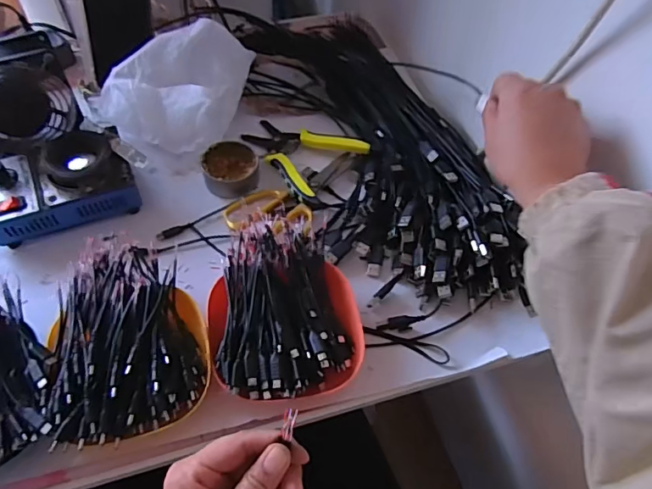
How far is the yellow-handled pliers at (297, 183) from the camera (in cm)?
59.4
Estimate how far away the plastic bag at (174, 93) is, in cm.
58.7
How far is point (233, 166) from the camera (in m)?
0.555
